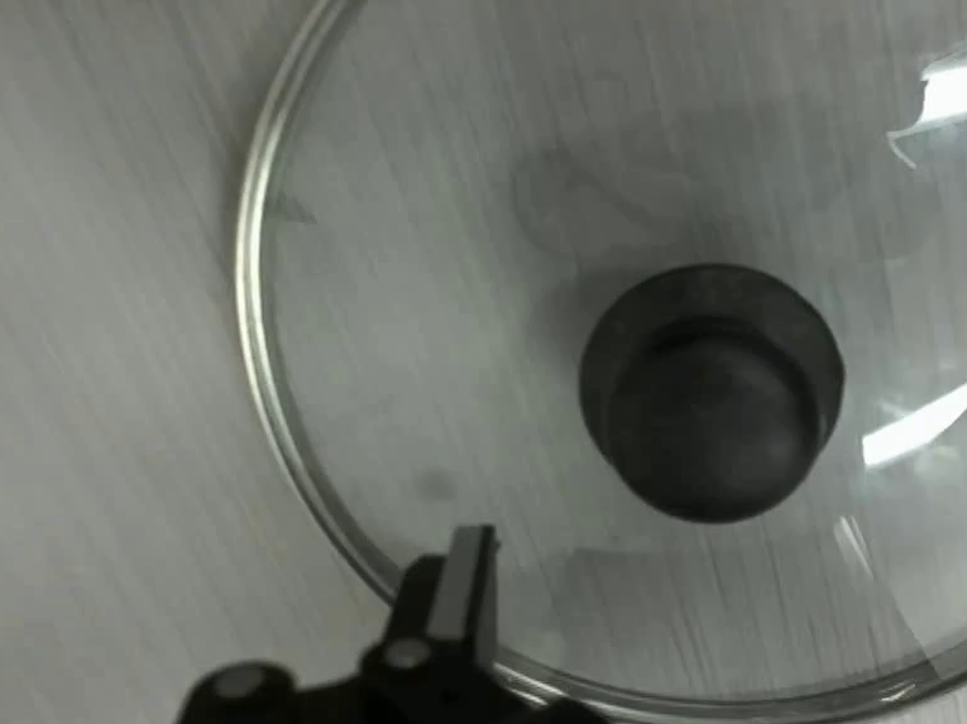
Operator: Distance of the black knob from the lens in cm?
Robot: 19.7
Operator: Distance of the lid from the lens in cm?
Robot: 20.7
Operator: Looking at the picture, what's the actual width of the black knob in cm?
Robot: 5.9
